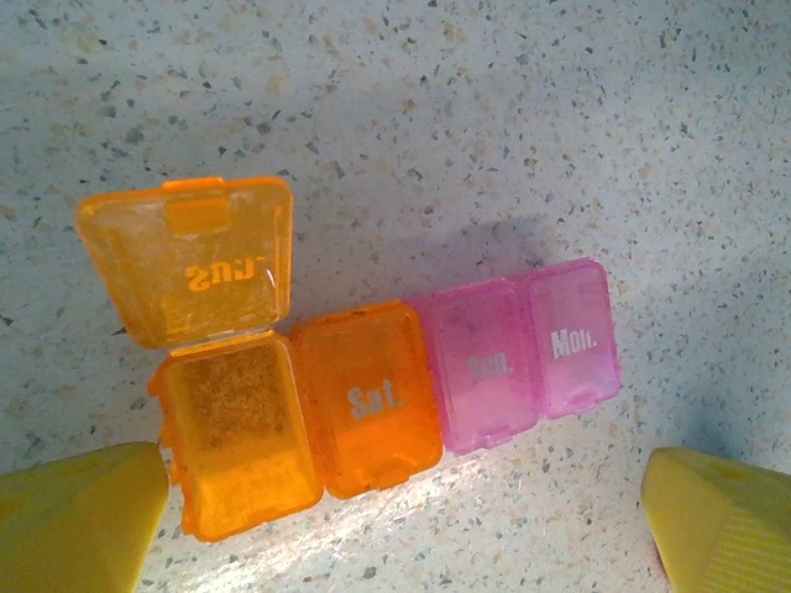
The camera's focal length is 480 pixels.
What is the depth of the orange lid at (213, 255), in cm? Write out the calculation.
Actual size ~ 2.9 cm
Edges: (104, 277), (291, 240)
Apparent size = sqrt((291 - 104)**2 + (277 - 240)**2) = 191 px
Depth = focal length * actual size / apparent size = 480 * 2.9 / 191 = 7.3 cm
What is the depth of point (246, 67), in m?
0.12
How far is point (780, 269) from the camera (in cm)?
19.4
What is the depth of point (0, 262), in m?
0.10
